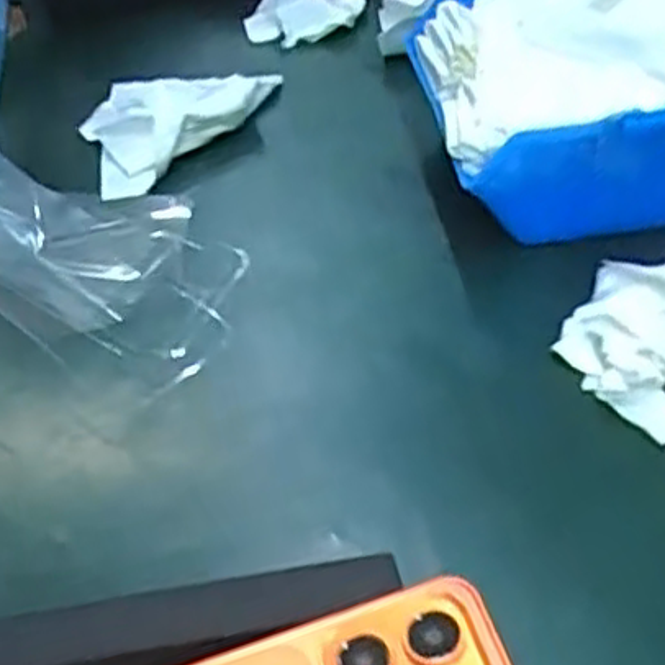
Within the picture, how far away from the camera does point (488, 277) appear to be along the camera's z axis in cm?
43.8

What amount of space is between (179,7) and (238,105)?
9.3cm

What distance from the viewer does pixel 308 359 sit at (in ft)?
1.353

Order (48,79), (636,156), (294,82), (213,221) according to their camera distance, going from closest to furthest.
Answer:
(636,156) < (213,221) < (294,82) < (48,79)

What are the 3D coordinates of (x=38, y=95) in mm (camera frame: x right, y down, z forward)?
(-186, -150, 629)

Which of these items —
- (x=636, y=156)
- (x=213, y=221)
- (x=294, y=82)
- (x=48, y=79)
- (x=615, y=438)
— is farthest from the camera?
(x=48, y=79)

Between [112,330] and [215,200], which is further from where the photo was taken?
[215,200]

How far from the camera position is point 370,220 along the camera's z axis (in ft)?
1.508

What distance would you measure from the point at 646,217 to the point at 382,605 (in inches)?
9.33

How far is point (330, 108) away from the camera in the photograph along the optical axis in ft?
1.743

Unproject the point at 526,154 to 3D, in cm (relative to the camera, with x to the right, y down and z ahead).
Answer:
(7.6, -7.0, 40.3)

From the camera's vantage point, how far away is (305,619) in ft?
0.936

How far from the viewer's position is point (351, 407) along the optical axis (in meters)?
0.400

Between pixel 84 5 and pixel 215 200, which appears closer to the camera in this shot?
pixel 215 200

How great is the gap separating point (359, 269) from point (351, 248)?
0.042 ft

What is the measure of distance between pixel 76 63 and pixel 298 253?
23.3 centimetres

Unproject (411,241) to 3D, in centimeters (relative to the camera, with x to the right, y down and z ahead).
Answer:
(3.5, -4.0, 45.1)

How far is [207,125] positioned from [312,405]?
0.548ft

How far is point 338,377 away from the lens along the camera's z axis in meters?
0.408

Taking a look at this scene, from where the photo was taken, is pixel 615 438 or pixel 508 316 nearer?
pixel 615 438

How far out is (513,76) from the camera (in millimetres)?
432

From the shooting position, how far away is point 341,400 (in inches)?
15.82

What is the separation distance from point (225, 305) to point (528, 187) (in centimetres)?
13.4
